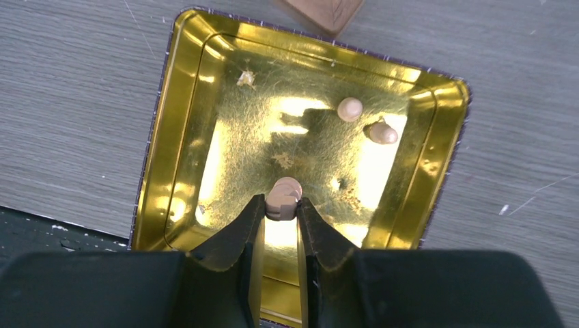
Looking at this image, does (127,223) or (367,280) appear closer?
(367,280)

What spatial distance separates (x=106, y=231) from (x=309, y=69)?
8.27 inches

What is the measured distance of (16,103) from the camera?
9.21 inches

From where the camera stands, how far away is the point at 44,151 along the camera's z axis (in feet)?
0.781

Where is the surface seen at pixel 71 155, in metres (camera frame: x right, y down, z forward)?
(-0.174, -0.010, 0.237)

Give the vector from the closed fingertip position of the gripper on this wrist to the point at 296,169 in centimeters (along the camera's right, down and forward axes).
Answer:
(1.1, -1.7, 7.2)

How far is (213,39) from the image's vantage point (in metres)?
0.205

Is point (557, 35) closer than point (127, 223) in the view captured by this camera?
Yes

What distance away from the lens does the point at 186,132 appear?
222mm

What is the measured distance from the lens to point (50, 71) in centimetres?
22.8

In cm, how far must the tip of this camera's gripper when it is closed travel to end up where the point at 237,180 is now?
8.5

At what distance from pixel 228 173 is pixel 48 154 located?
0.151 metres

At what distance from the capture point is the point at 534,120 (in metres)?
0.205

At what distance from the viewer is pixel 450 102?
17.4 cm

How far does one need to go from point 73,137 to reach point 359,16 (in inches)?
9.35

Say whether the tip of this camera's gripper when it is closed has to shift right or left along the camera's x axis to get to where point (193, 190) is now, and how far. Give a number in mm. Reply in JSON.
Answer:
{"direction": "left", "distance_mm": 69}

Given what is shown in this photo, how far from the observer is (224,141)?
8.75 inches

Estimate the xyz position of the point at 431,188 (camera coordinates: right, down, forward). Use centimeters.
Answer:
(8.6, 1.3, 17.5)

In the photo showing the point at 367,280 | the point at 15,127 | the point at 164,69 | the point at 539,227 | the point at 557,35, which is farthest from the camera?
the point at 15,127

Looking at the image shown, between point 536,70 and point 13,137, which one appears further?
point 13,137

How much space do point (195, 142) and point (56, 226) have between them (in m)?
0.145

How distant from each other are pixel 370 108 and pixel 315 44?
68mm

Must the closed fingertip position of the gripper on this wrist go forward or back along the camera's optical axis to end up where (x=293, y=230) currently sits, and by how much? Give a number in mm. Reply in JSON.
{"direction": "forward", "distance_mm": 80}

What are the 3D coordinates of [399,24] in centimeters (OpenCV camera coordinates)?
(7.8, -9.9, 20.2)

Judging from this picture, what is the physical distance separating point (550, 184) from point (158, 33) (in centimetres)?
30.6

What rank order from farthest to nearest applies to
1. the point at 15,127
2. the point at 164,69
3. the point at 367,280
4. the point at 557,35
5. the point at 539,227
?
the point at 15,127 > the point at 539,227 > the point at 557,35 > the point at 164,69 > the point at 367,280

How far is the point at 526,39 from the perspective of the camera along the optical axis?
19.7cm
